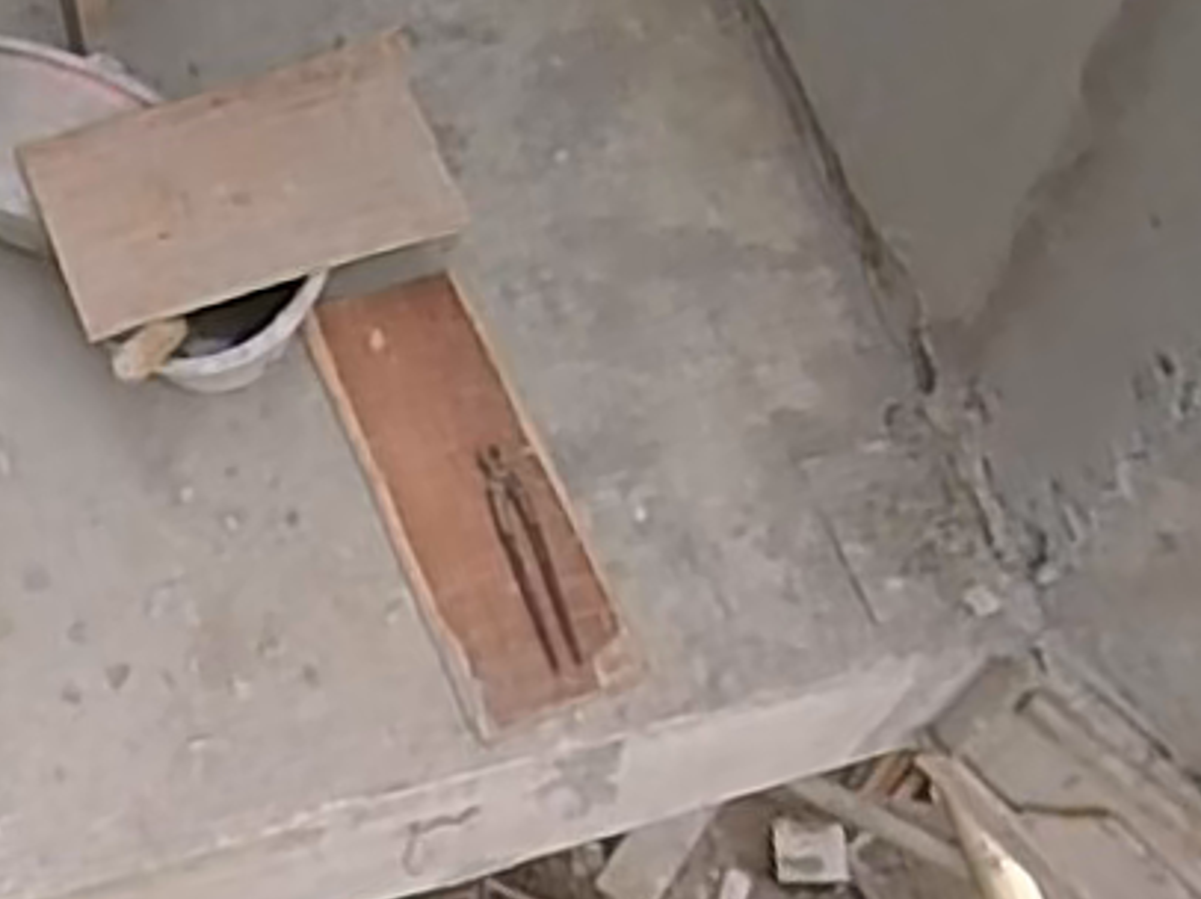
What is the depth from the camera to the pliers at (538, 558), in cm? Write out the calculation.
Edge pixels: (487, 445), (576, 670)
Real size across the view: about 22.5 cm
Size in pixels = sqrt((576 - 487)^2 + (670 - 445)^2) = 242 px
Focal length: about 1780 px
Distance = focal length * real size / size in pixels = 1780 * 22.5 / 242 = 165.5 cm
